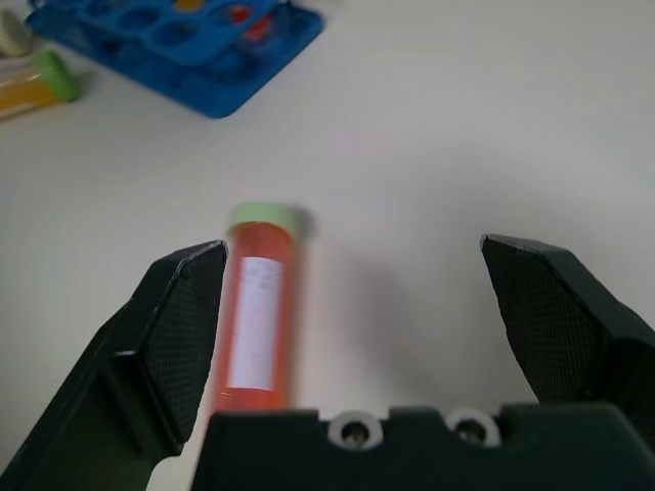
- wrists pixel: Wrists not found.
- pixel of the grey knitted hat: No grey knitted hat in this image.
